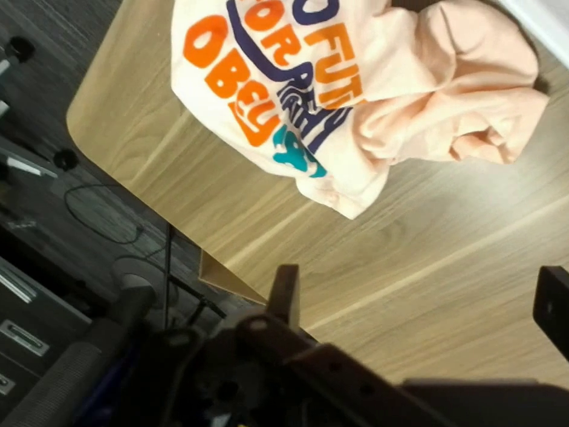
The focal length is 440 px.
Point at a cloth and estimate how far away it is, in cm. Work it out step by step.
Location: (348, 86)
Opposite edges: (188, 109), (543, 109)
Size in the image = 543 - 188 = 355 px
Actual size ≈ 32.2 cm
Depth = focal length · actual size / size in the image = 440 · 32.2 / 355 = 39.9 cm
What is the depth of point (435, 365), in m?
0.670
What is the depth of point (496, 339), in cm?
60.0
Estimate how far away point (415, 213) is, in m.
0.508
